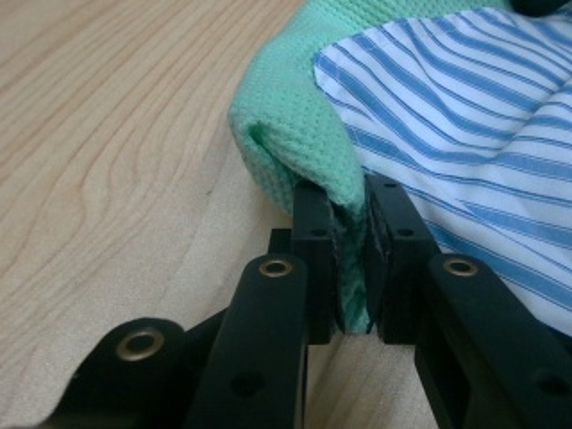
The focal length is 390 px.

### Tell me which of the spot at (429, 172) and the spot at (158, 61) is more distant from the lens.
the spot at (158, 61)

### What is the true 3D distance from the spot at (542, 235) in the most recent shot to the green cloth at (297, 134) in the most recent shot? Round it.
7 cm

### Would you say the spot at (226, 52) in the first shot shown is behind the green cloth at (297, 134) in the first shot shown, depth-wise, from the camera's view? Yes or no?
yes

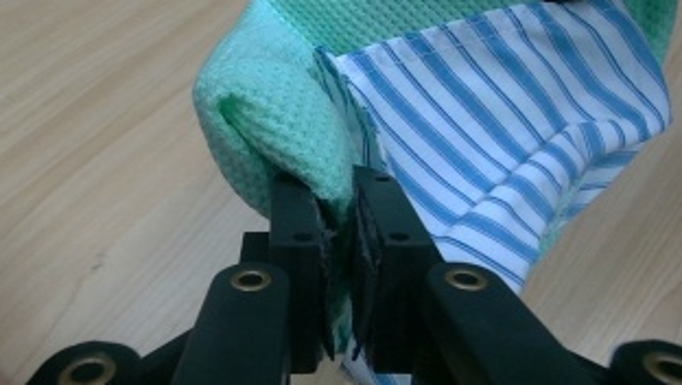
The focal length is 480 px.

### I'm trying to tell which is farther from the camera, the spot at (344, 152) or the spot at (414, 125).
the spot at (414, 125)

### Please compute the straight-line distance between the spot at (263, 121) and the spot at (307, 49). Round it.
4 cm

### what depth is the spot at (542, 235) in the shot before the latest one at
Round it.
9 cm

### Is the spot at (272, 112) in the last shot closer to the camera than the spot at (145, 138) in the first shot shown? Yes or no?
yes

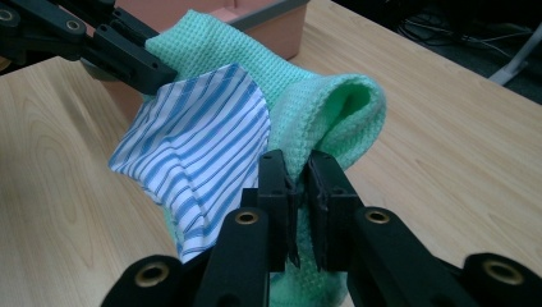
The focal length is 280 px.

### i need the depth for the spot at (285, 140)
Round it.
11 cm

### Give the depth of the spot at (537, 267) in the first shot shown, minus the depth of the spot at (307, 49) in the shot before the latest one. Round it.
-4 cm

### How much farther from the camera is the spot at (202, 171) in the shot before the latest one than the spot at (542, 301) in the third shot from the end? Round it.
18 cm

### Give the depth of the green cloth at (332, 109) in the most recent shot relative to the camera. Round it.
11 cm

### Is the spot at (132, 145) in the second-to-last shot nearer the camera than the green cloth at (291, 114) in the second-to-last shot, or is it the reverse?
the green cloth at (291, 114) in the second-to-last shot

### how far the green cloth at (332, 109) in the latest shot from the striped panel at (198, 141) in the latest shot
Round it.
8 cm

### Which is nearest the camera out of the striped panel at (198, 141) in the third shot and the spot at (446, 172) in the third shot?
the striped panel at (198, 141) in the third shot

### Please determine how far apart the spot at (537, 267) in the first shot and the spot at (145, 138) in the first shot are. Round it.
12 cm

